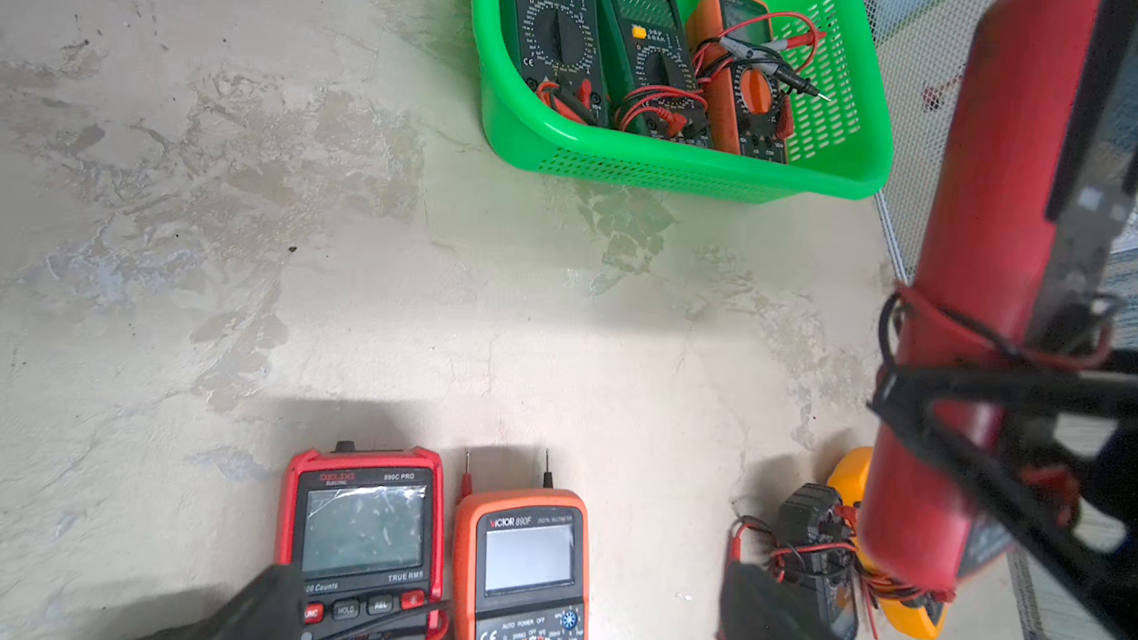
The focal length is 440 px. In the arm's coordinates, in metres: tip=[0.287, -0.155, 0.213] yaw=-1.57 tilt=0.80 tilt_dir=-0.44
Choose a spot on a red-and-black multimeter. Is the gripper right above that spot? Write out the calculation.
Red-and-black multimeter: at (362, 501)
Where the gripper would land: (399, 507)
Offset right in the image ≈ -0.019 m
Offset up in the image ≈ 0.003 m
Image right, in the arm's axes = (cos(yaw), sin(yaw)) = (cos(-1.57), sin(-1.57)) = (0.001, -1.000)
Image up, in the arm's axes = (-sin(yaw), cos(yaw)) = (1.000, 0.001)
Move = offset right · image right + offset up · image up = -0.019 · (0.001, -1.000) + 0.003 · (1.000, 0.001) = (0.003, 0.019) m
Target = tip + move = (0.287, -0.155) + (0.003, 0.019) = (0.290, -0.136) m
Length of the move = √(0.003² + 0.019²) = 0.019 m
Lined up (within 0.02 m)? 0.019 < 0.02, so yes
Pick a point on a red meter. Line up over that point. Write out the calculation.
Red meter: at (981, 323)
Where the gripper would land: (399, 507)
Offset right in the image ≈ 0.151 m
Offset up in the image ≈ 0.063 m
Image right, in the arm's axes = (cos(yaw), sin(yaw)) = (cos(-1.57), sin(-1.57)) = (0.001, -1.000)
Image up, in the arm's axes = (-sin(yaw), cos(yaw)) = (1.000, 0.001)
Move = offset right · image right + offset up · image up = 0.151 · (0.001, -1.000) + 0.063 · (1.000, 0.001) = (0.063, -0.151) m
Target = tip + move = (0.287, -0.155) + (0.063, -0.151) = (0.350, -0.306) m
Length of the move = √(0.063² + (-0.151)²) = 0.164 m
Lined up already (within 0.02 m)? 0.164 ≥ 0.02, so no
